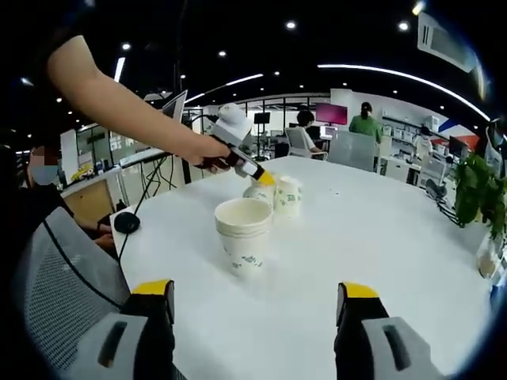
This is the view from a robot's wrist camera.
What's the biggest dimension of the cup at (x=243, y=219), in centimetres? Approximately 11.3 centimetres.
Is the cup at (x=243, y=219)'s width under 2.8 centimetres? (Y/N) N
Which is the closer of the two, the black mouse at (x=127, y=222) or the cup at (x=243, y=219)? The cup, it seems.
